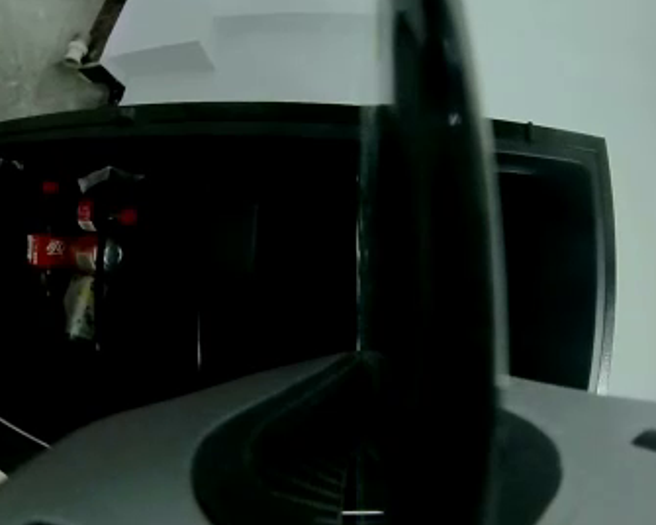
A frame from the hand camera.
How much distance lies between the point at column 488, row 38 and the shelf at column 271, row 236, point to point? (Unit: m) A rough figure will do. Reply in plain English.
Roughly 0.75 meters in a straight line.
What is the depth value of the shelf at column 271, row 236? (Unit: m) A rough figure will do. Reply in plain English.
Roughly 0.53 meters.
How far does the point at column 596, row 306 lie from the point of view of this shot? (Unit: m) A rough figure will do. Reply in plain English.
I'd say 0.23 meters.
